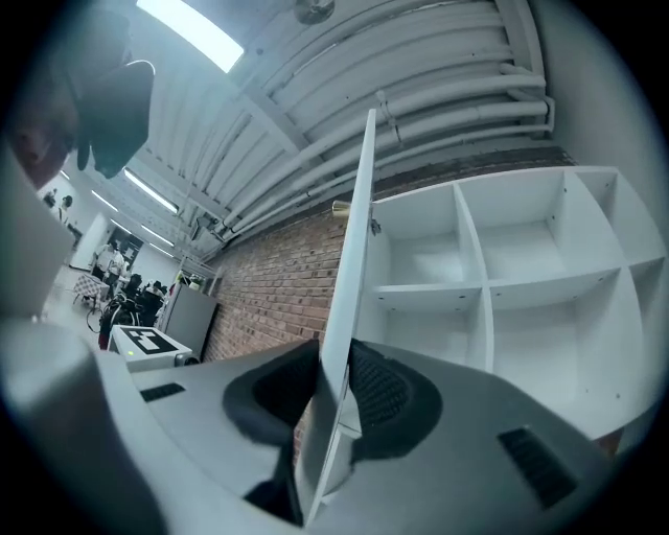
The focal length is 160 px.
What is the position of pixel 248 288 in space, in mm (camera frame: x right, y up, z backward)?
(-845, -233, -1428)

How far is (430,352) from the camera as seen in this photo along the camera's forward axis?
40.6cm

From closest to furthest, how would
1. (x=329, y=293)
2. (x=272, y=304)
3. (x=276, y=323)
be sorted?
(x=329, y=293), (x=276, y=323), (x=272, y=304)

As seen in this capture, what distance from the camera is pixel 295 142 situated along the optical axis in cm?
106.2

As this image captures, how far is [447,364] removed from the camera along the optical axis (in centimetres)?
6.2

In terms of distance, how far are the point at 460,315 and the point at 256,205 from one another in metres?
1.987

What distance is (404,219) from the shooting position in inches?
21.34

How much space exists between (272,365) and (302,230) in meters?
1.334

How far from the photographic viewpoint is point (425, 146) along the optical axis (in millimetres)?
742

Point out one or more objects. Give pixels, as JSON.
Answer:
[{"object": "open white cabinet", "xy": [524, 271]}]

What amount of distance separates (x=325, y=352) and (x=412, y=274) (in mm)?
553

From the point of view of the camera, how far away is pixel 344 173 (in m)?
1.101

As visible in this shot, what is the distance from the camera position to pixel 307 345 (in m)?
0.096

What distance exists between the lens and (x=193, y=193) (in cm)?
183.6

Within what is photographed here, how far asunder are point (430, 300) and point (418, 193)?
0.320m

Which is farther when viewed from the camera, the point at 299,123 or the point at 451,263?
the point at 299,123

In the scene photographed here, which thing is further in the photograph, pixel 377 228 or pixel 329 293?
pixel 329 293

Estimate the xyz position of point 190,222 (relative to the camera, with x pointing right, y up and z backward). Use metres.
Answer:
(-3.162, 0.951, -2.702)
